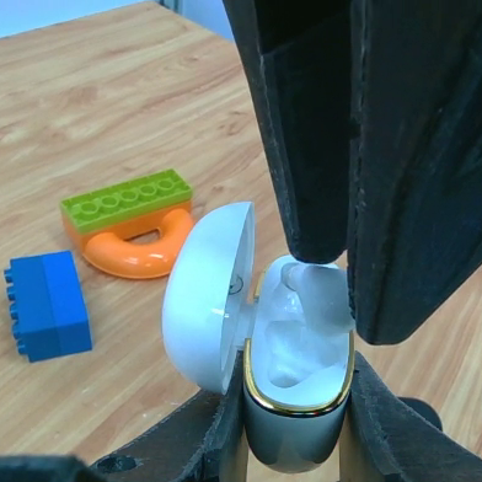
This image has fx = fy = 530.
Input: What's your best estimate of how long the blue block seen at 49,311 is? Answer in cm. Digits only.
Output: 6.9
Input: What's the z-distance of the blue block seen at 49,311 from the camera? Answer in cm. Digits only.
Output: 32.7
Input: What's the spatial distance between the blue block seen at 49,311 and the green block seen at 100,208? Answer in cm. Digits only.
Output: 10.8
